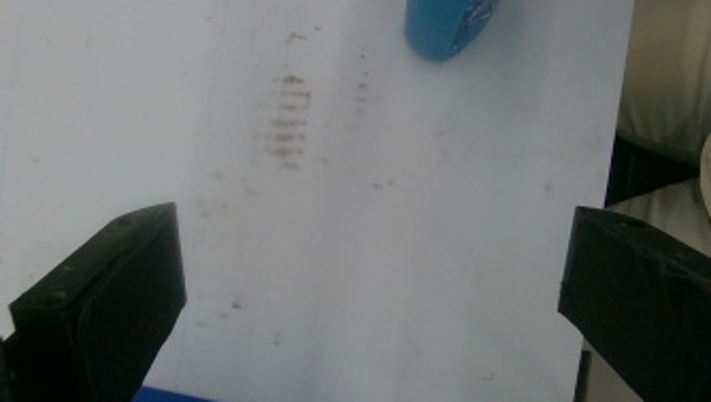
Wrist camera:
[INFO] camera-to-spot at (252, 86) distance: 35.7 centimeters
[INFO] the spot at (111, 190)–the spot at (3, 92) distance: 13.2 centimeters
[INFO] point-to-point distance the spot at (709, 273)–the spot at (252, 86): 33.3 centimeters
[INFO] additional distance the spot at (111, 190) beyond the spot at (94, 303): 30.3 centimeters
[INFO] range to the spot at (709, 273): 6.8 centimeters
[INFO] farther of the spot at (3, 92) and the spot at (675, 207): The spot at (675, 207)
